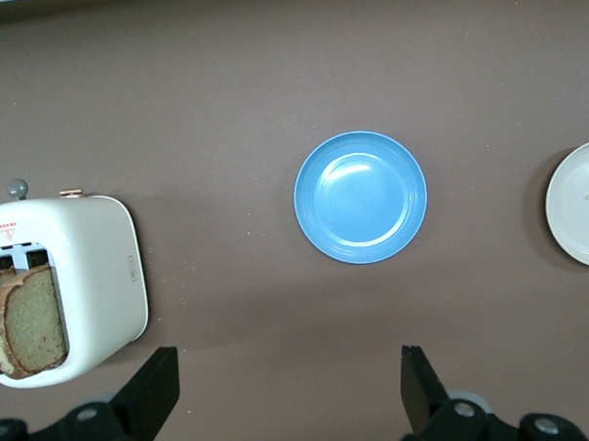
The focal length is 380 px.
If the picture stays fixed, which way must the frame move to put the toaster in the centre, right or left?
left
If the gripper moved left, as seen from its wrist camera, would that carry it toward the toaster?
yes
